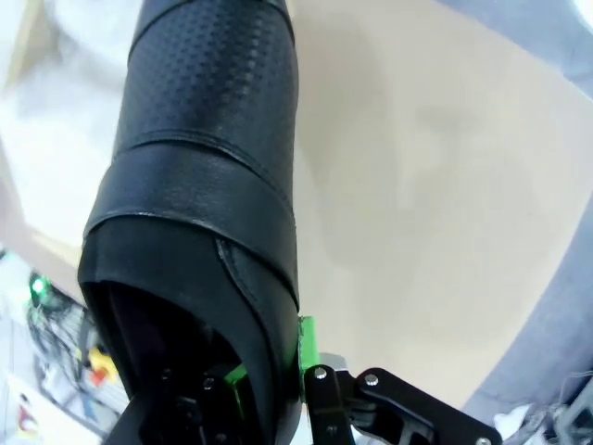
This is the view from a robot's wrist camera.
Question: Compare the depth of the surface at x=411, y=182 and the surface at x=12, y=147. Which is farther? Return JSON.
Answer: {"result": "surface at x=12, y=147"}

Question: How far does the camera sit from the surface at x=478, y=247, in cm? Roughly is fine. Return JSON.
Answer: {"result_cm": 37}

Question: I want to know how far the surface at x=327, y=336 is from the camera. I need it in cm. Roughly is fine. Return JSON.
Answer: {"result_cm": 44}

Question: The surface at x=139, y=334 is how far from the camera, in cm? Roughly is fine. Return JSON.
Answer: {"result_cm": 11}

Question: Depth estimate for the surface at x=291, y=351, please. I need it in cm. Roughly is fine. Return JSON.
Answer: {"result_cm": 10}

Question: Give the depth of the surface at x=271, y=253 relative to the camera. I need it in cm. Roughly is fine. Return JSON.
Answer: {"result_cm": 9}

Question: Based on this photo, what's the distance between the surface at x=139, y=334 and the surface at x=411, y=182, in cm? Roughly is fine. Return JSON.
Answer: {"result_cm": 33}

